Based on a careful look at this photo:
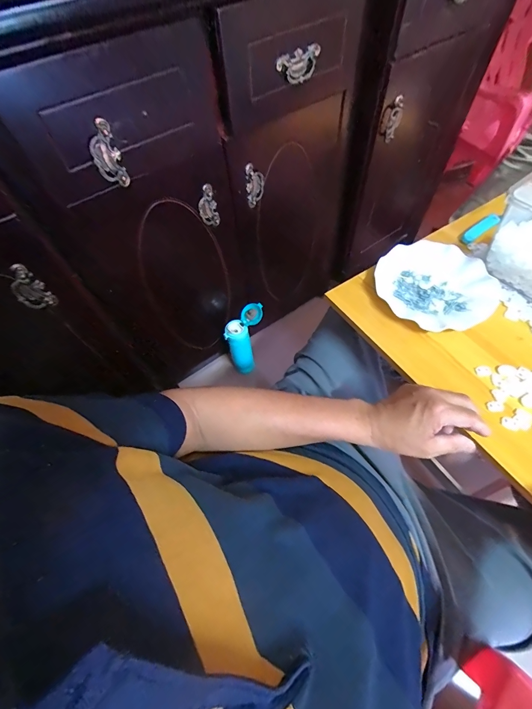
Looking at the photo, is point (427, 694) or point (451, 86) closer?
point (427, 694)

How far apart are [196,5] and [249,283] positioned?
572 mm

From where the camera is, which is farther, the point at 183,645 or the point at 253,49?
the point at 253,49

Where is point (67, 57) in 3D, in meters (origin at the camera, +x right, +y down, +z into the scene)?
(-0.231, -0.346, 0.379)

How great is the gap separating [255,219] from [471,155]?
115.5 cm

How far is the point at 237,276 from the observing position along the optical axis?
2.957ft

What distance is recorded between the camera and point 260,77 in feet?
1.777

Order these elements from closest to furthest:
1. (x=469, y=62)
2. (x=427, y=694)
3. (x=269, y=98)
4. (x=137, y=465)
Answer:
(x=137, y=465)
(x=427, y=694)
(x=269, y=98)
(x=469, y=62)

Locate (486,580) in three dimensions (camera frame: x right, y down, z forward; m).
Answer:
(0.285, 0.292, 0.419)

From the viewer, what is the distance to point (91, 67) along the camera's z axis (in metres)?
0.427

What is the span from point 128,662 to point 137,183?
1.971 feet

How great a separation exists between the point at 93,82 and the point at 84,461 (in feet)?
1.735

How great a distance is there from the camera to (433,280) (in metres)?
0.551

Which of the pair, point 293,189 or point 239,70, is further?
point 293,189

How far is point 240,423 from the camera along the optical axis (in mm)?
384

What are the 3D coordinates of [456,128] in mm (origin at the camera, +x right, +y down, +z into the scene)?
(526, -625, 899)

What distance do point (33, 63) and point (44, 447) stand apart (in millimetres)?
429

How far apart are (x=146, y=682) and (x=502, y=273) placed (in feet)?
2.094

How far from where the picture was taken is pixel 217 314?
0.973 m

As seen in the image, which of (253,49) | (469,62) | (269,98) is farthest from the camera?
(469,62)

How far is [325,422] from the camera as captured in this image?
0.392 m

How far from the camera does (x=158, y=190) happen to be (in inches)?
23.26

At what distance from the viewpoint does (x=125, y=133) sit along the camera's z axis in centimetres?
47.0
